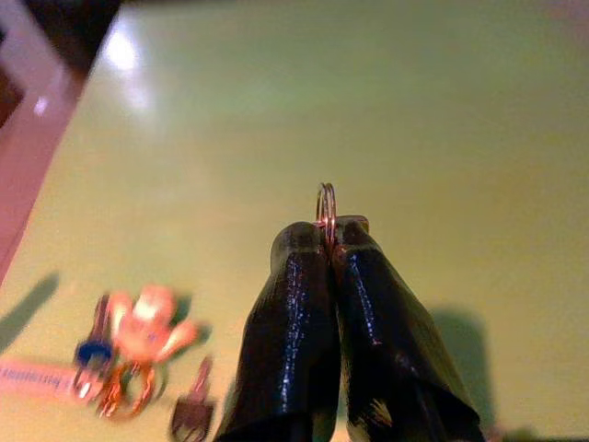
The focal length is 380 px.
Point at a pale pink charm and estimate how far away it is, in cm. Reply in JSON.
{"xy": [142, 335], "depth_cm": 17.6}
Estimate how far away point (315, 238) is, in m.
0.09
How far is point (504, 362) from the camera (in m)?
0.16
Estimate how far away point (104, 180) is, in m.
0.25
